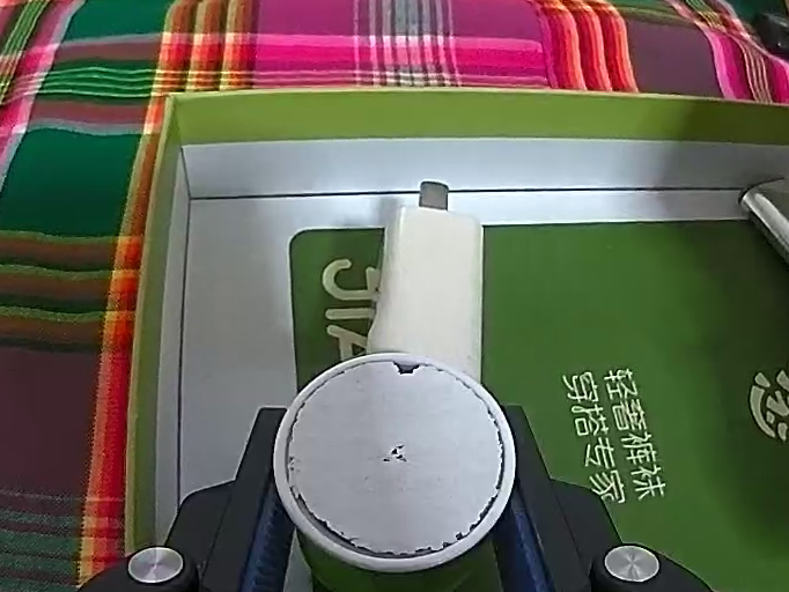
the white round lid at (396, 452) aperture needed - 33 millimeters
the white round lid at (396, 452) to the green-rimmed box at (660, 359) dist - 90 millimeters
